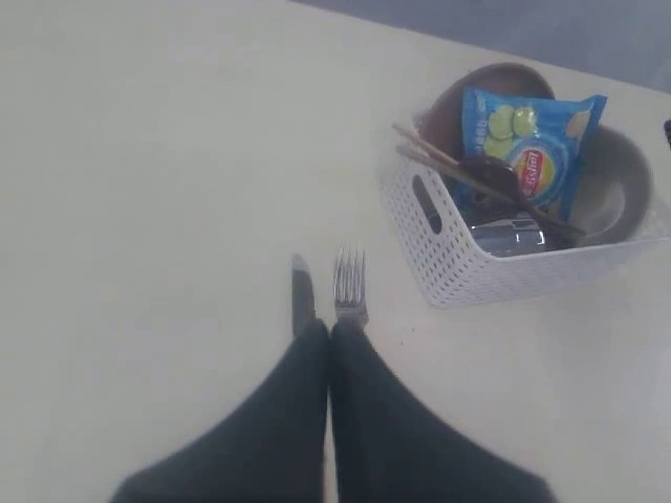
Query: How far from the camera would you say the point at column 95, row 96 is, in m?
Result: 0.445m
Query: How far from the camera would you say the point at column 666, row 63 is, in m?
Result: 0.849m
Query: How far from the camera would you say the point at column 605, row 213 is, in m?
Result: 0.463m
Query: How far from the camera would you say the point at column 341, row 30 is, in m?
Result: 0.631m
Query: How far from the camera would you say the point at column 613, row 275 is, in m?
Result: 0.533m
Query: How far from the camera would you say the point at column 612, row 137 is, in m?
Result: 0.452m
